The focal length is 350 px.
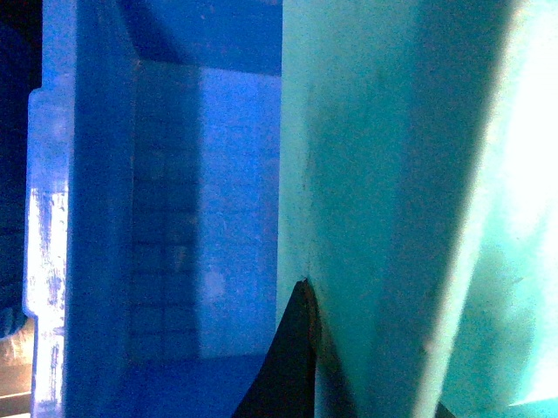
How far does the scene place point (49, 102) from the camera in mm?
179

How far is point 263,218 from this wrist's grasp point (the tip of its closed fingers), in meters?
0.257

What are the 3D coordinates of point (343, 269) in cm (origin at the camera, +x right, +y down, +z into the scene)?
(1.2, 1.1, 7.3)

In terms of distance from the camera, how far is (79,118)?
0.614ft

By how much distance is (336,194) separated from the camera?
7.7 centimetres

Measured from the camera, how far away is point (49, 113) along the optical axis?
18.0 centimetres

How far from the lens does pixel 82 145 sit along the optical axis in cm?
19.1

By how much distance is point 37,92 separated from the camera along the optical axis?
0.589 feet

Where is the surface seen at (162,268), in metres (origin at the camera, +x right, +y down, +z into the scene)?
(-0.118, 0.049, 0.334)

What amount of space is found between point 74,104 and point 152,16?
0.403 feet

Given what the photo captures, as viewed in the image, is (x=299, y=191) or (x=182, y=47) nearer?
(x=299, y=191)

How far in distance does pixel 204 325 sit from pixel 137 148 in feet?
0.590

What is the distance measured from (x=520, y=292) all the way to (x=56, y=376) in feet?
0.782

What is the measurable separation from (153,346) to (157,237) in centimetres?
10.2

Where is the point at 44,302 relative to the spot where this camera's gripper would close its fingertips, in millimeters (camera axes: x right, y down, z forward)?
(-132, 21, 78)

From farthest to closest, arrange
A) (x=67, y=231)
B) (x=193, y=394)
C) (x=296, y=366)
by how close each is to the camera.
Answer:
(x=193, y=394) > (x=67, y=231) > (x=296, y=366)

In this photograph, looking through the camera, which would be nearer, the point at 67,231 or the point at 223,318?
the point at 67,231

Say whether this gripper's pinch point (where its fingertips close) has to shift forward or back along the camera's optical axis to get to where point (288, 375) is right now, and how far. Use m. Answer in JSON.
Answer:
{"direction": "back", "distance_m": 0.036}

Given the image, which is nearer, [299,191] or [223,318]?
[299,191]

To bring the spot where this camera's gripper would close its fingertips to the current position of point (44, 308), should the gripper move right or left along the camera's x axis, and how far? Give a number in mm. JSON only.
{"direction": "left", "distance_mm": 132}

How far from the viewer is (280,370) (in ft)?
0.215

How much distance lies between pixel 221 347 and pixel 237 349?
1.6 cm

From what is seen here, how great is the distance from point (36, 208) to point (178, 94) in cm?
19.5

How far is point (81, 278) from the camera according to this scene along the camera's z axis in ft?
0.645

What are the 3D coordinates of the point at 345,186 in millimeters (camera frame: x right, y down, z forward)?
(12, -6, 73)

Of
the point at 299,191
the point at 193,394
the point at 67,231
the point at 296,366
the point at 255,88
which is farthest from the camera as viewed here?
the point at 255,88

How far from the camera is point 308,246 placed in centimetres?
9.4
